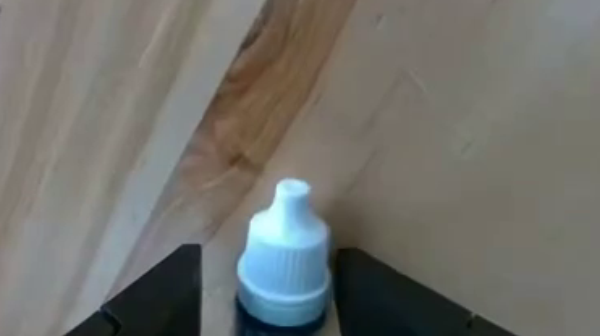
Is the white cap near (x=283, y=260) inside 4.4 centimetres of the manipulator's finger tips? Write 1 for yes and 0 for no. 1
